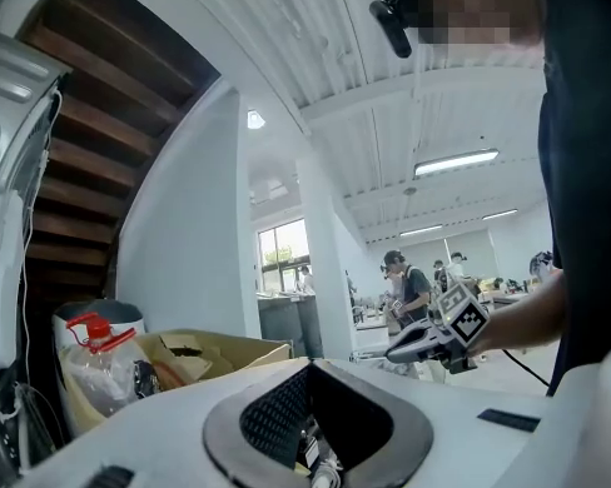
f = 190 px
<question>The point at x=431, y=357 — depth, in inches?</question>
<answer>Around 10.3 inches.</answer>
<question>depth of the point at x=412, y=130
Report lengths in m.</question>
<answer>It's roughly 1.901 meters from the lens.</answer>
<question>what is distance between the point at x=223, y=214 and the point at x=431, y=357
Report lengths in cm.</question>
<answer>I get 93.0 centimeters.</answer>
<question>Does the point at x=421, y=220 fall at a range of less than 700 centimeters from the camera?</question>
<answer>Yep.</answer>
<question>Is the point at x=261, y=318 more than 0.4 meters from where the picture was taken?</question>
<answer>Yep.</answer>
